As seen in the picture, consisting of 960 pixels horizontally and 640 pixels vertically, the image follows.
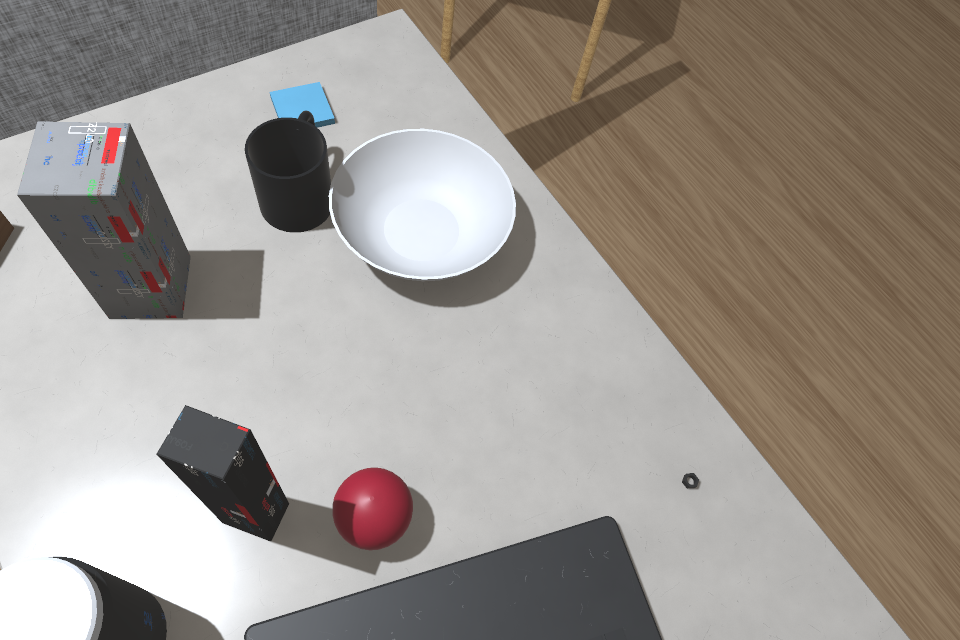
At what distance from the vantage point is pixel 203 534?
599 mm

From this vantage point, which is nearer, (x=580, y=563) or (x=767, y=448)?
(x=580, y=563)

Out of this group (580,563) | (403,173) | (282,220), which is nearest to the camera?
(580,563)

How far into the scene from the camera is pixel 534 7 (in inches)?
83.86

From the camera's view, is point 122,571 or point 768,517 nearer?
point 122,571

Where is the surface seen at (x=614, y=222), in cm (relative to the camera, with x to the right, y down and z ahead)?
(33.8, -24.5, 178.2)

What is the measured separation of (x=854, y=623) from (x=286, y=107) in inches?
30.56

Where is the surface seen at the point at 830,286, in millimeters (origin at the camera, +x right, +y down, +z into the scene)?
(870, -83, 1763)

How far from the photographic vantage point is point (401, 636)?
56.8cm

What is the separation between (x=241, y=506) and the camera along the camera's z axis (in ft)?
1.62

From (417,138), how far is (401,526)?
1.346 ft

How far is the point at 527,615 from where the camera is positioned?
23.08 inches

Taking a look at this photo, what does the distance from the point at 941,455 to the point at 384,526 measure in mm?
1503

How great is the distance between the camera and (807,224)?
72.79 inches

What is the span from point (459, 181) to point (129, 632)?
20.41 inches

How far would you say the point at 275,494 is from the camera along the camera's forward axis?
0.56m

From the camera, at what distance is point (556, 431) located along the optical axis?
67.7 cm
